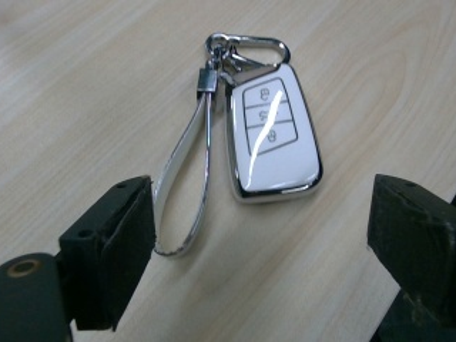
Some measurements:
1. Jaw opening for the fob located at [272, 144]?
Approximately 38 millimeters
